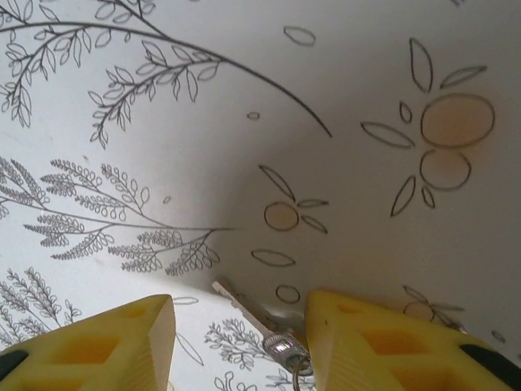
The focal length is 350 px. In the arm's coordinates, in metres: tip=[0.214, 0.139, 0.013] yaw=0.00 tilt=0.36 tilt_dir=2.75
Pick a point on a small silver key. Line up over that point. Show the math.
Small silver key: at (279, 345)
Spot straight below the gripper: (247, 297)
Offset right in the image: about 0.009 m
Offset up in the image: about -0.015 m
Image right, in the arm's axes = (cos(yaw), sin(yaw)) = (cos(0.00), sin(0.00)) = (1.000, 0.000)
Image up, in the arm's axes = (-sin(yaw), cos(yaw)) = (0.000, 1.000)
Move = offset right * image right + offset up * image up = 0.009 * (1.000, 0.000) + (-0.015) * (0.000, 1.000) = (0.009, -0.015) m
New position = tip + move = (0.214, 0.139) + (0.009, -0.015) = (0.223, 0.124) m
Length of the move = sqrt(0.009^2 + (-0.015)^2) = 0.017 m
Lined up before the move (within 0.02 m)? 0.017 < 0.02, so yes
